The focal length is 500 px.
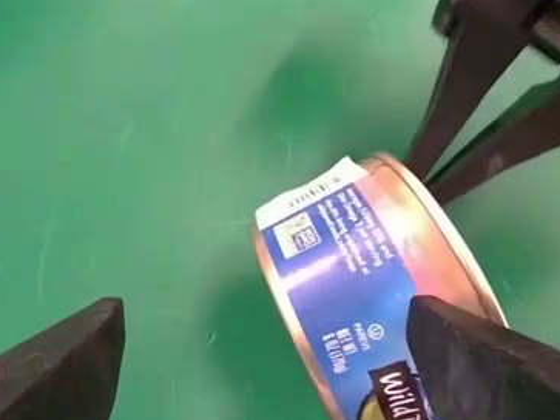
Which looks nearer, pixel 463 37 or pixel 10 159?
pixel 463 37

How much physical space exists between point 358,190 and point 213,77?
4.73 inches

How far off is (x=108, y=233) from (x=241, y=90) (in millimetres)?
87

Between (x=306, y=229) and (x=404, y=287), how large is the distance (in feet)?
0.09

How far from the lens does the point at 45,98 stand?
0.20m

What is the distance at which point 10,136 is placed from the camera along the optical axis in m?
0.19

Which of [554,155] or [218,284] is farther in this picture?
[554,155]

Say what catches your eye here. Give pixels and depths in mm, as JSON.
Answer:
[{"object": "blue-labelled tin", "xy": [374, 318], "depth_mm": 115}]

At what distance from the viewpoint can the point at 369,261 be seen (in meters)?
0.12

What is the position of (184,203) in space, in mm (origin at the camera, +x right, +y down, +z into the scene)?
(-39, -3, 201)

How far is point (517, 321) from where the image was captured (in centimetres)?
21.7

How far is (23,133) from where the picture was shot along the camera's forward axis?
0.639ft

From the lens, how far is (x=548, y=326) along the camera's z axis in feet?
0.72

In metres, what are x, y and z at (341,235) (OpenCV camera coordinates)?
(0.014, 0.006, 0.122)

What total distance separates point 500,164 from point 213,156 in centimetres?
10.7

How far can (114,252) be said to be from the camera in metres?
0.19

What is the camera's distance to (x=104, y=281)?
18.3cm
